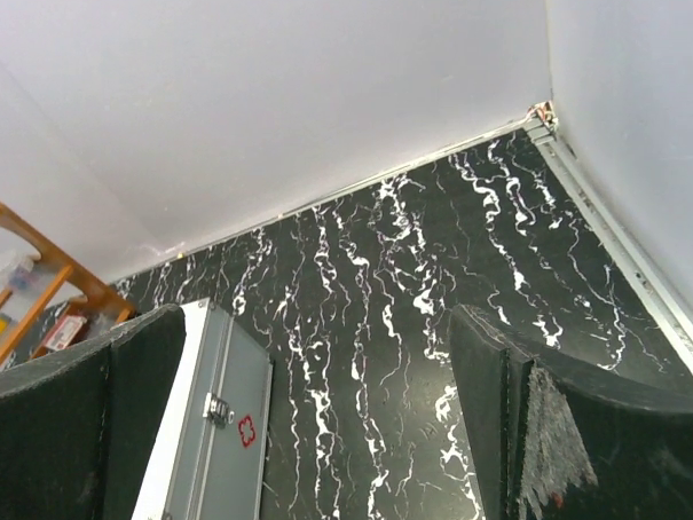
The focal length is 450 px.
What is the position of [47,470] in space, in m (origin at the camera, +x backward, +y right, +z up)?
(-0.075, -0.051, -0.036)

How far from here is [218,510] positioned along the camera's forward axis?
0.446 metres

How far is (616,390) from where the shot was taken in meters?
0.075

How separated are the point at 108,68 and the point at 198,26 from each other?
0.525 feet

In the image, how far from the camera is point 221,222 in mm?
909

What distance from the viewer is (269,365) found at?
0.628 m

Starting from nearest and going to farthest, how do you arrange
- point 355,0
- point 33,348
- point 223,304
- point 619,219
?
point 619,219, point 355,0, point 223,304, point 33,348

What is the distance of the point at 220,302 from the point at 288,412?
0.876ft

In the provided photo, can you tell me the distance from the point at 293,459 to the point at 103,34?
652 mm

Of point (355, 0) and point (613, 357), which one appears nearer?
point (613, 357)

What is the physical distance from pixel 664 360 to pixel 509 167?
14.24 inches

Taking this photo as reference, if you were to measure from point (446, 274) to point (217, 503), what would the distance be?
39.5cm

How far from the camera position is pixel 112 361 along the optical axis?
3.84 inches

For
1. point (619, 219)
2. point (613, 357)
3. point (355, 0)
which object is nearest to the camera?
point (613, 357)

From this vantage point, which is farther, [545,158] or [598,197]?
[545,158]

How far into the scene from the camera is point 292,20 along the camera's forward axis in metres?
0.659

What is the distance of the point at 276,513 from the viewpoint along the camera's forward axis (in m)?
0.507

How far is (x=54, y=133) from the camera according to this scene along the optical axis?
29.45 inches

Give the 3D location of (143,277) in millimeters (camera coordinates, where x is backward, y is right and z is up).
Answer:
(-918, -418, -37)

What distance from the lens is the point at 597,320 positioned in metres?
0.508

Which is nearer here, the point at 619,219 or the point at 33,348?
the point at 619,219

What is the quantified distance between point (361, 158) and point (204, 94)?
0.291 metres

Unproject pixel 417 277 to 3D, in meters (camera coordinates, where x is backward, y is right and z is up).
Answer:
(-0.645, 0.101, -0.025)
